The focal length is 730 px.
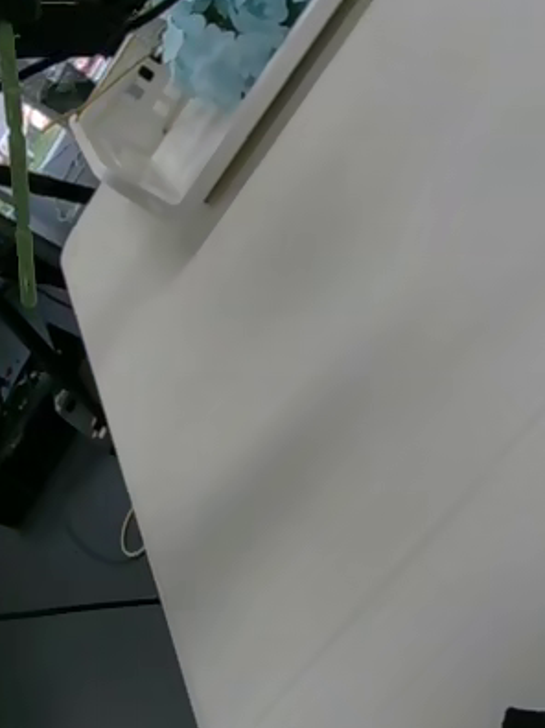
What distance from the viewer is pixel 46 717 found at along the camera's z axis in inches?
80.52

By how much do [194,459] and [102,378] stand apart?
25.8cm

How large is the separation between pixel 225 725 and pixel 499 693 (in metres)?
0.194

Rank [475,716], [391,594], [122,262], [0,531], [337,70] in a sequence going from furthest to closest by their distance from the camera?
1. [0,531]
2. [122,262]
3. [337,70]
4. [391,594]
5. [475,716]

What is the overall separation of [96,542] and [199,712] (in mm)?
1848

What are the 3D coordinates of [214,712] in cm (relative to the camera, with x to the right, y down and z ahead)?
(-3.8, 22.5, 46.1)

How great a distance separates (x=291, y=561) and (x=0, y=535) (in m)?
2.631

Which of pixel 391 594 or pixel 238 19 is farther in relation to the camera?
pixel 238 19

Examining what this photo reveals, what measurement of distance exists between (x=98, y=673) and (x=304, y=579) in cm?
172.9

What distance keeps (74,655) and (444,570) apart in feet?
6.479

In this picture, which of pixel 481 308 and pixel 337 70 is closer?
pixel 481 308

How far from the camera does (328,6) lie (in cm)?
70.2

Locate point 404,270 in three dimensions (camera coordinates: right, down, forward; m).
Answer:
(0.089, -0.064, 0.503)

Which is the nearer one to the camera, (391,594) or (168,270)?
(391,594)

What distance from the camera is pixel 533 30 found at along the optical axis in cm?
50.7

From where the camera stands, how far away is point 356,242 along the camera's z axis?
1.834 ft

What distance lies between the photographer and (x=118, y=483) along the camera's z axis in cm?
226.4

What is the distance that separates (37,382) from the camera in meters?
2.660

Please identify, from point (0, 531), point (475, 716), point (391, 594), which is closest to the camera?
point (475, 716)

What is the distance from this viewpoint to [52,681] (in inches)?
82.69

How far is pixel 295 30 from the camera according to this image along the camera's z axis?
0.703 meters

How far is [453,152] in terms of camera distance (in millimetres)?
516

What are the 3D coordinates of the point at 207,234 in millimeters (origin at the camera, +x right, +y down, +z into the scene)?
(-70, -135, 762)
